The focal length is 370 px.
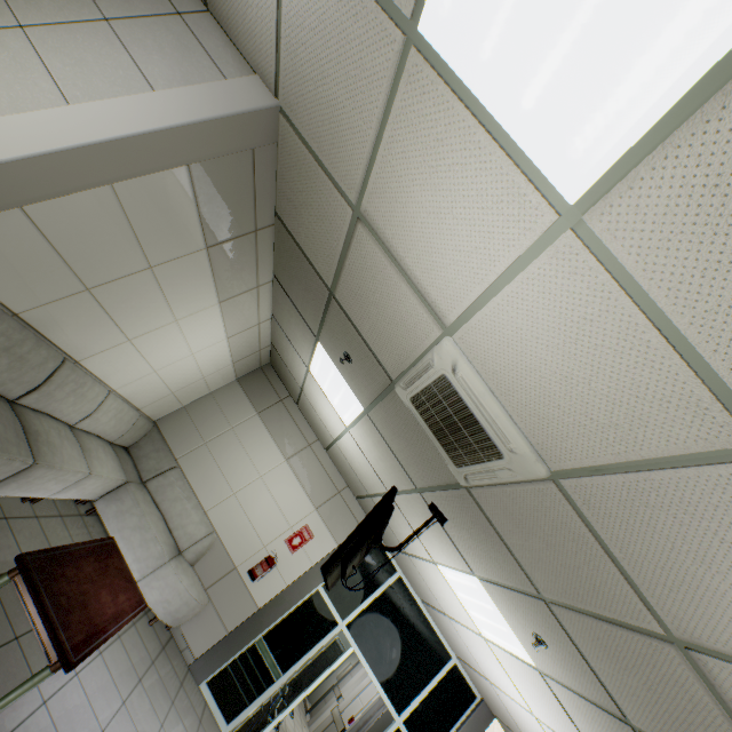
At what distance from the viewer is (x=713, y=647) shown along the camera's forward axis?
68.1 inches

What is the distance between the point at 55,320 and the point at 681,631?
468 cm

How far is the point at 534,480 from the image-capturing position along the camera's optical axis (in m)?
2.23

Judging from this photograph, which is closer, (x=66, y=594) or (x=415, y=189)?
(x=415, y=189)

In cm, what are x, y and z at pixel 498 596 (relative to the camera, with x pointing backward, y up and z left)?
(-350, -221, -126)

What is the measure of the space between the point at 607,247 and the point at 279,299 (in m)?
3.90

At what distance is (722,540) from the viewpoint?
1443 mm

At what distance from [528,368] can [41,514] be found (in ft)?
16.4

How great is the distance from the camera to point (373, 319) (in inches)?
114

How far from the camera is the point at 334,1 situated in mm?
1729

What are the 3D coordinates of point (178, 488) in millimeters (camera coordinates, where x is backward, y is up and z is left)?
(-5785, -1943, 2956)

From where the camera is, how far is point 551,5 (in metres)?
1.09

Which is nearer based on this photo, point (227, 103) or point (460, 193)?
point (460, 193)

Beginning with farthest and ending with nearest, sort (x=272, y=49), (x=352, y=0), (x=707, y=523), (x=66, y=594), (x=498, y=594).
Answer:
(x=498, y=594) > (x=66, y=594) > (x=272, y=49) > (x=352, y=0) > (x=707, y=523)

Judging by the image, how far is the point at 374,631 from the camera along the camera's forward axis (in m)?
6.00

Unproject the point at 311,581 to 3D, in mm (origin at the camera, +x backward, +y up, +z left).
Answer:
(-5973, -3518, 887)

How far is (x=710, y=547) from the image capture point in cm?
150

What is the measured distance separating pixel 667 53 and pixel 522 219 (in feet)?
1.96

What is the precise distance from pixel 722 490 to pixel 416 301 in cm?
164

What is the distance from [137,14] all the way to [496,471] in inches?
156

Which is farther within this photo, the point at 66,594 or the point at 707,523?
the point at 66,594

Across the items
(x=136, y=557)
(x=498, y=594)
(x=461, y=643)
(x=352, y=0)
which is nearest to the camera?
(x=352, y=0)

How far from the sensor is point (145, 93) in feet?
7.47
